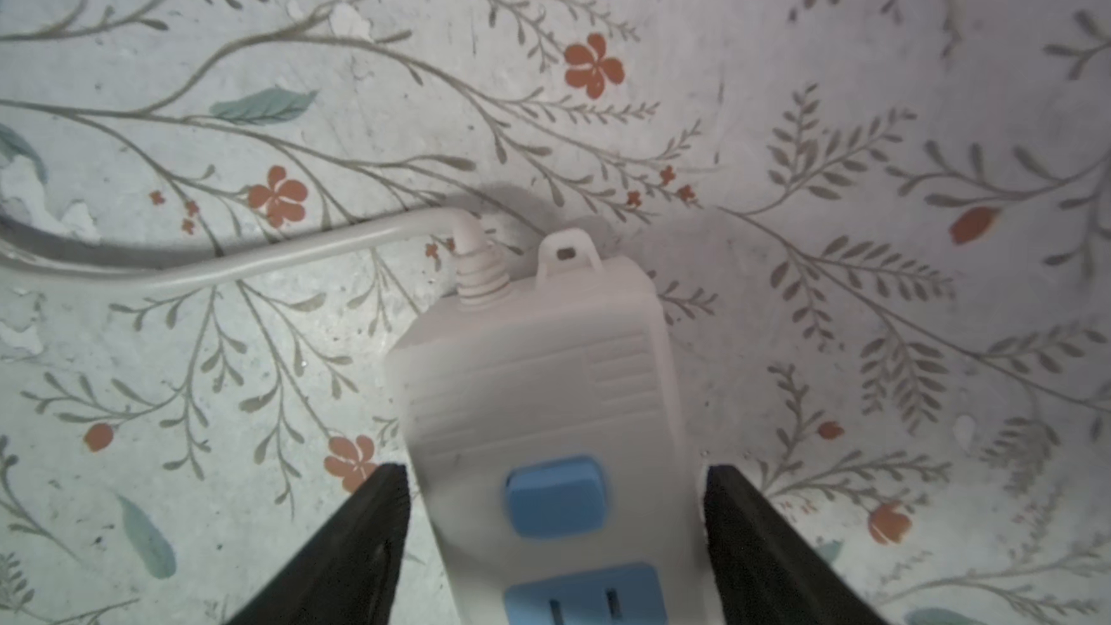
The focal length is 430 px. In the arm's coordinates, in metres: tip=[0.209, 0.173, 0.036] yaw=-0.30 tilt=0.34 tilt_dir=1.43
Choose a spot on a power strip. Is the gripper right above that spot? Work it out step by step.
Power strip: at (538, 390)
Spot straight below the gripper: (559, 492)
Error right in the image ≈ -0.004 m
Error up in the image ≈ 0.027 m
Image right, in the arm's axes = (cos(yaw), sin(yaw)) = (cos(-0.30), sin(-0.30)) = (0.955, -0.296)
Image up, in the arm's axes = (-sin(yaw), cos(yaw)) = (0.296, 0.955)
Move = error right × image right + error up × image up = -0.004 × (0.955, -0.296) + 0.027 × (0.296, 0.955) = (0.004, 0.027) m
New position = tip + move = (0.209, 0.173) + (0.004, 0.027) = (0.213, 0.200) m
Length of the move = √(0.004² + 0.027²) = 0.027 m
Lined up (within 0.02 m)? 0.027 ≥ 0.02, so no
